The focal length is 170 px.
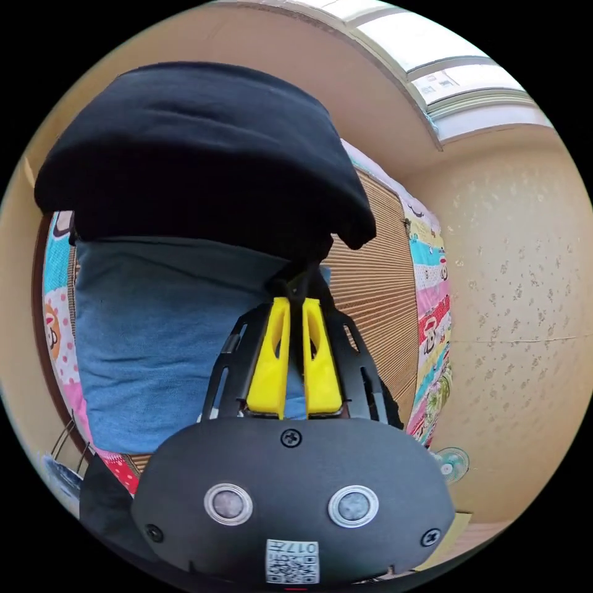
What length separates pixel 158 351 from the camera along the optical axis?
153mm

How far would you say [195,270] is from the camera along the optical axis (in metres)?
0.18

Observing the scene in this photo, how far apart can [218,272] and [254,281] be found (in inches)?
1.86

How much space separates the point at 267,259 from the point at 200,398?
0.669ft

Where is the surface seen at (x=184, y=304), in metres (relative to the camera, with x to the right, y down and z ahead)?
(-0.133, 0.002, 0.173)

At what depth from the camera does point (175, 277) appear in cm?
16.7

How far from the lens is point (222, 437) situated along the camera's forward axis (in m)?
0.04

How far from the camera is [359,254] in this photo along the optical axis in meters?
0.40

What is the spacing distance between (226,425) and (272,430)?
0.02m

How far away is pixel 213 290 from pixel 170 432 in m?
0.20

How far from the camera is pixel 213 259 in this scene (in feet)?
0.62

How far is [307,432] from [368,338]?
401 mm

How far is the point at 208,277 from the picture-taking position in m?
0.19

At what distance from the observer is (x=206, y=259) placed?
184 millimetres

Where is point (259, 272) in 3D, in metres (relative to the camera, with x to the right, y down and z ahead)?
(-0.053, -0.039, 0.222)

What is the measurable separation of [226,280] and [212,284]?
0.02 m

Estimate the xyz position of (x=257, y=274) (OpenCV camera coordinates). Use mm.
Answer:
(-55, -37, 221)

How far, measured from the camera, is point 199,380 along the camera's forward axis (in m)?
0.18
